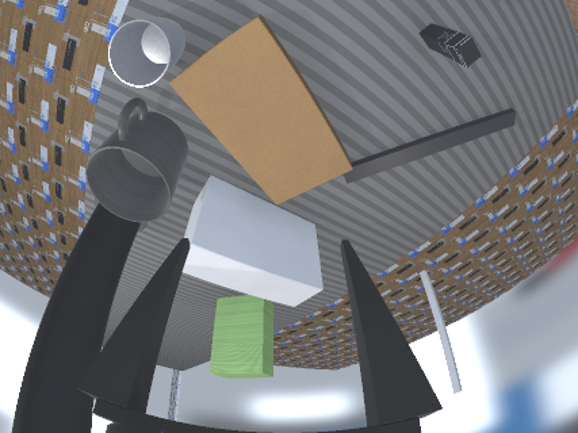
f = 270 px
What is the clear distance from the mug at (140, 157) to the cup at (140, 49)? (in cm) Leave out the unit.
2.1

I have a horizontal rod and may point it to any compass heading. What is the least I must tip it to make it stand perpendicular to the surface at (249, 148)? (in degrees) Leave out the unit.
90

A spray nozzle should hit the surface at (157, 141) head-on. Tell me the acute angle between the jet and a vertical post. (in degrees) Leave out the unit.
88

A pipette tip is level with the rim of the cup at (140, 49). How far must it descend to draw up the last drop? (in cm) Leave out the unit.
5.3

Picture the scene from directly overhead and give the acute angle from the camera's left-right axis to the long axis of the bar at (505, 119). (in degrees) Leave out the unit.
24

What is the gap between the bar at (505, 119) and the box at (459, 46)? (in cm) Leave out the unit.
10.7

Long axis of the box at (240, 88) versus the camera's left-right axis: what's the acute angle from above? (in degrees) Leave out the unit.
59

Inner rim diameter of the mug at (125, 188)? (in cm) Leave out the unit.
9.4

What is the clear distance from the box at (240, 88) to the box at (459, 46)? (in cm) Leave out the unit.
12.7

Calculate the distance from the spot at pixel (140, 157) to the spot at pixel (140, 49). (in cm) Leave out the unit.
13.5

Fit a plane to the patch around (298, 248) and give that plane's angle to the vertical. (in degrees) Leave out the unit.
0

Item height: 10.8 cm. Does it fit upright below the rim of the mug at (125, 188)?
No

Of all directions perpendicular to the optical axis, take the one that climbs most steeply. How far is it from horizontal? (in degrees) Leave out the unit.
46

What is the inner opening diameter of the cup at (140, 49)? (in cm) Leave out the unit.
5.5

